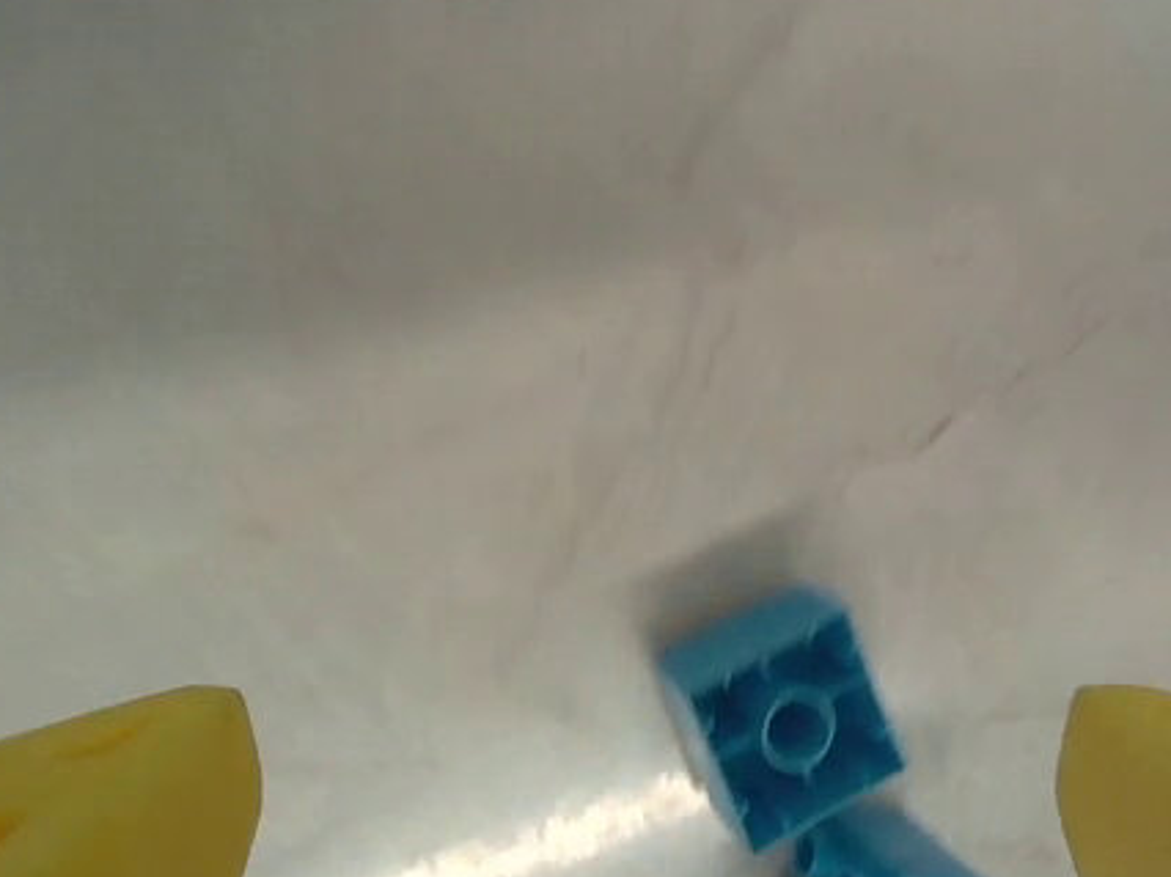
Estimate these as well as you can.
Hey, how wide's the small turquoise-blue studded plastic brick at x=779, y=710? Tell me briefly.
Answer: About 3.4 centimeters.
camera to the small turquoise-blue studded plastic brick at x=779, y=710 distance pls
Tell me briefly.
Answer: Close to 18.5 centimeters.
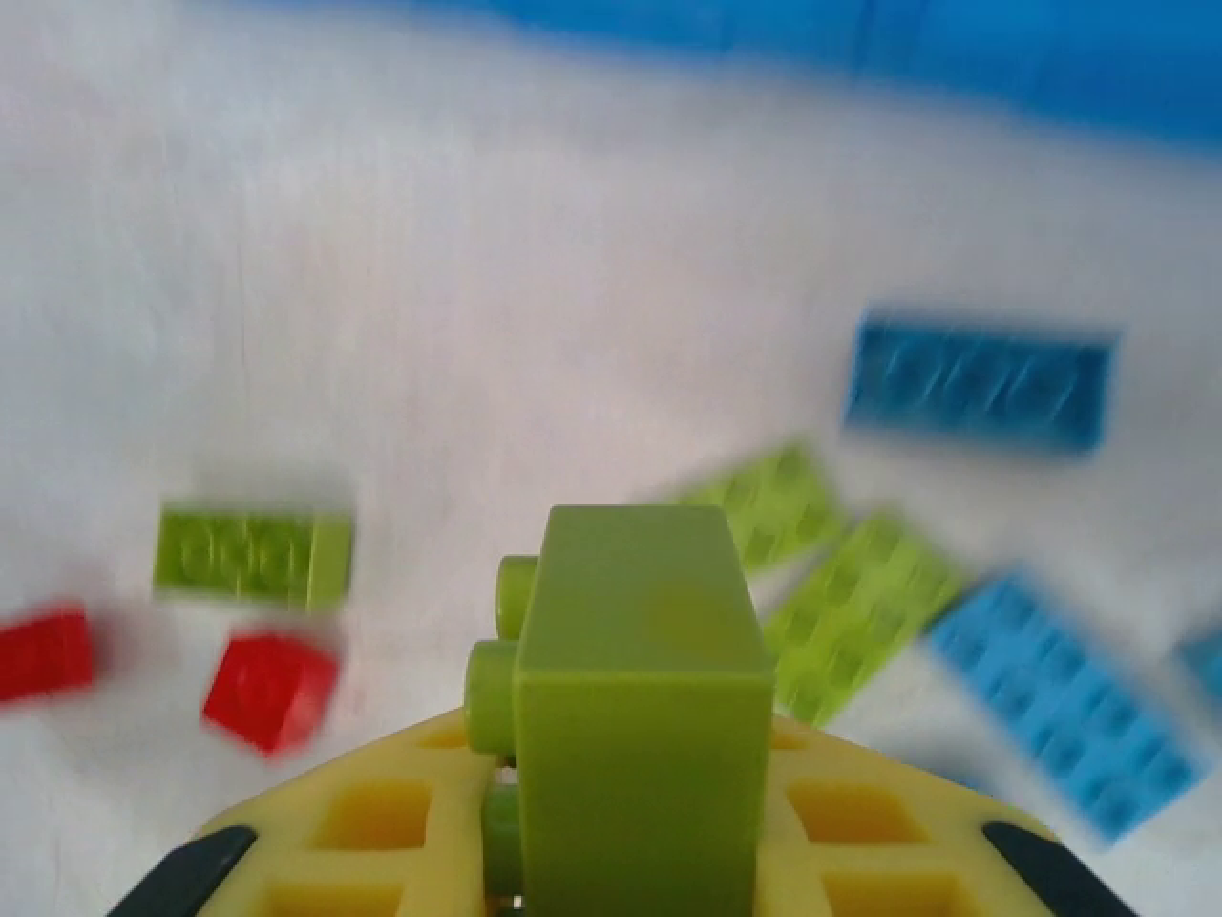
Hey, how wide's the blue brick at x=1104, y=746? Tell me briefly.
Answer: About 3.0 centimeters.
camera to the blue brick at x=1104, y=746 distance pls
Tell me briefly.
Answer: Close to 18.5 centimeters.
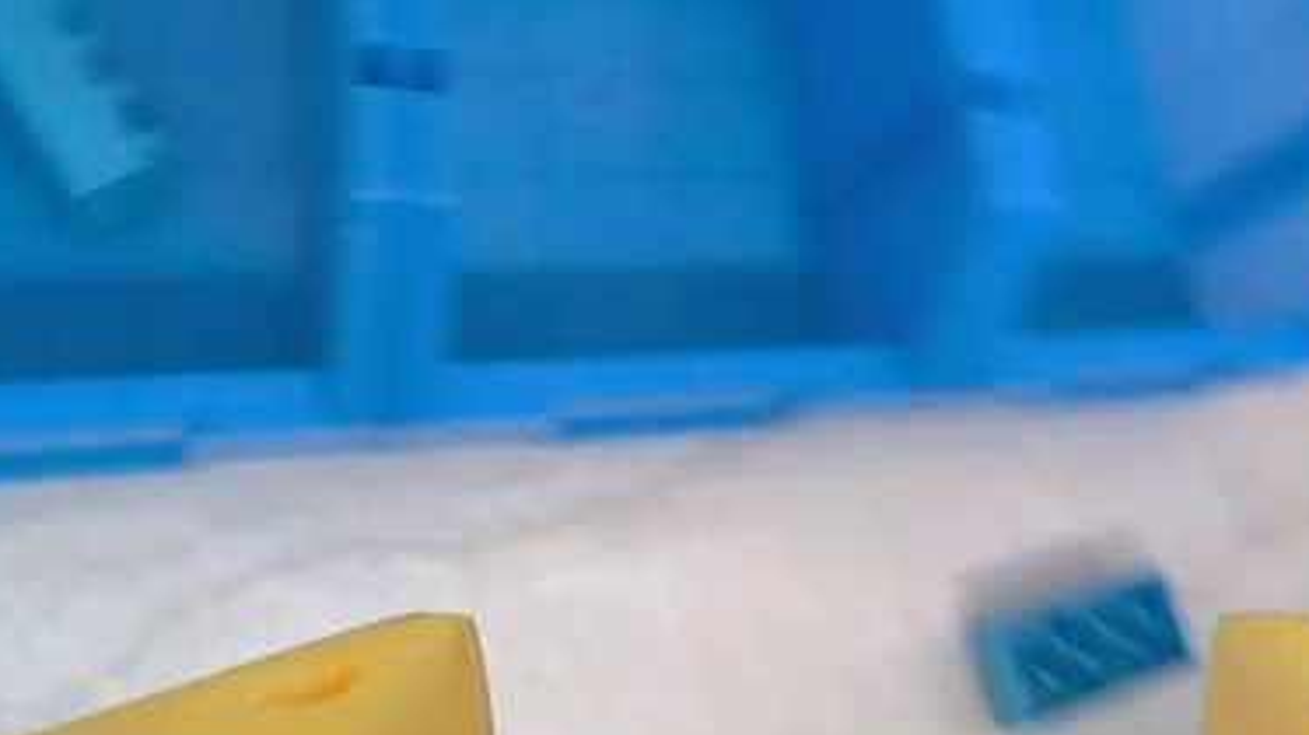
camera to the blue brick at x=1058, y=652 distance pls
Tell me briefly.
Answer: Close to 40.8 centimeters.
